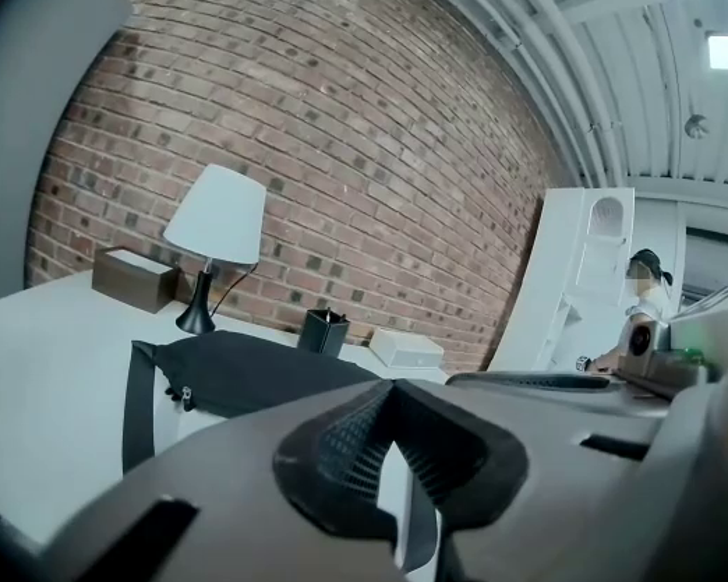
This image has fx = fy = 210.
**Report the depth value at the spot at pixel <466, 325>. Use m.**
1.021 m.

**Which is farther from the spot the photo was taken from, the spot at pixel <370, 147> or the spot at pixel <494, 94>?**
The spot at pixel <494, 94> sits farther back.

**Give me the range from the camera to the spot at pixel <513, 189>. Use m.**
Roughly 0.928 m from the viewpoint.

